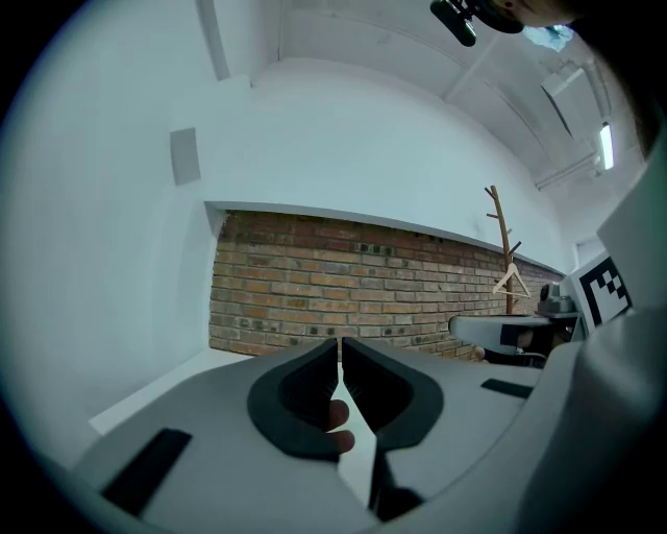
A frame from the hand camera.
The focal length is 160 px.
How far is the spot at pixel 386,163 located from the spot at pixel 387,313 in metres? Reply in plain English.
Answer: The spot at pixel 387,313 lies at a distance from the spot at pixel 386,163 of about 0.748 meters.
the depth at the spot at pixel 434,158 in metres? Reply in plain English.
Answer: The image puts the spot at pixel 434,158 at a depth of 0.769 meters.
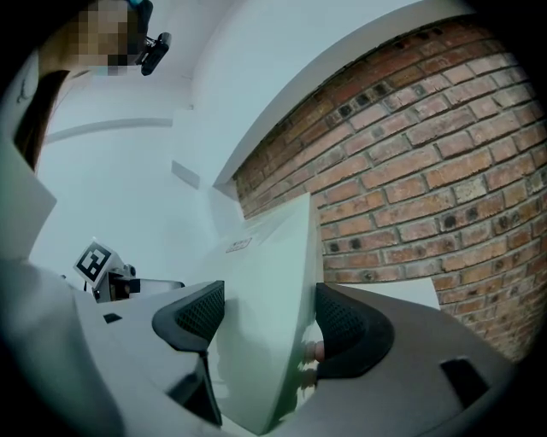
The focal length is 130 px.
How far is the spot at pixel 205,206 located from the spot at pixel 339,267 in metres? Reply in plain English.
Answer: The spot at pixel 339,267 lies at a distance from the spot at pixel 205,206 of about 0.766 meters.
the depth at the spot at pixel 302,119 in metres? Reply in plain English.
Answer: The image puts the spot at pixel 302,119 at a depth of 0.416 meters.
